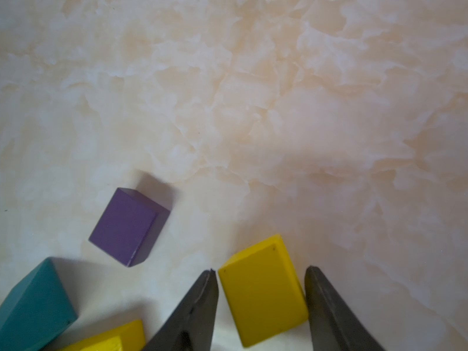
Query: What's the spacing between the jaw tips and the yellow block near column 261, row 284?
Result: 0.014 m.
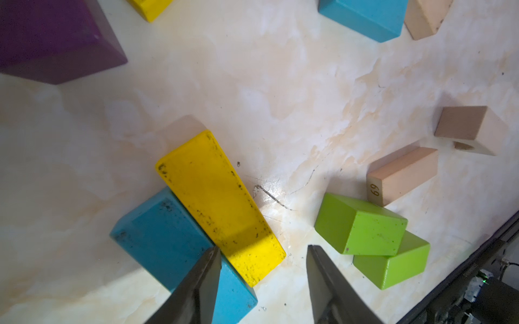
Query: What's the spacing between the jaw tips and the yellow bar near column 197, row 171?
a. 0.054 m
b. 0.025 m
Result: a. 0.054 m
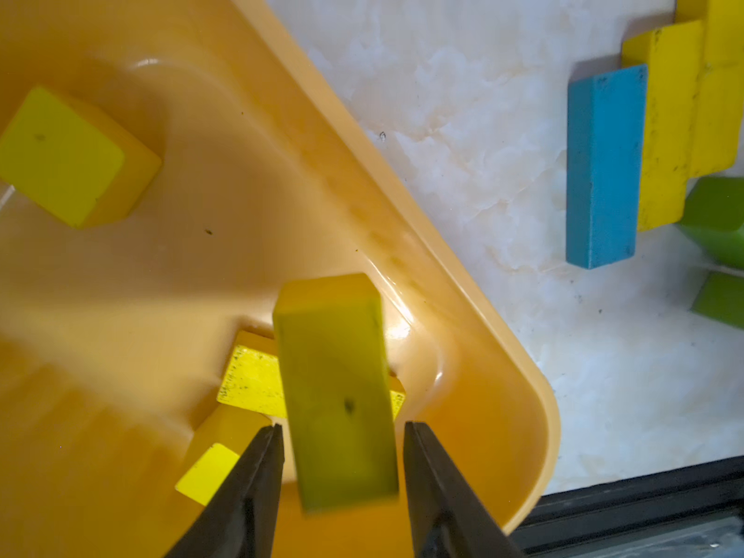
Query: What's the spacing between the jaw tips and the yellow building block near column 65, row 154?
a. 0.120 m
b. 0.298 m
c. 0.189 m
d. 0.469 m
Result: a. 0.120 m
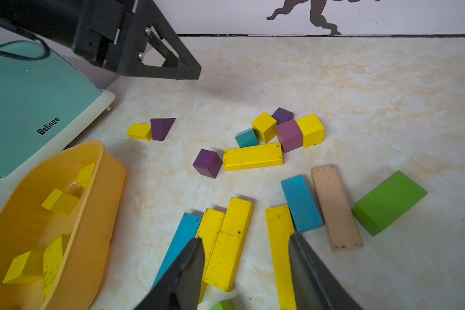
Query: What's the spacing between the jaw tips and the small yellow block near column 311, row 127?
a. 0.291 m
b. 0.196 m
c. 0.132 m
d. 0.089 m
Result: b. 0.196 m
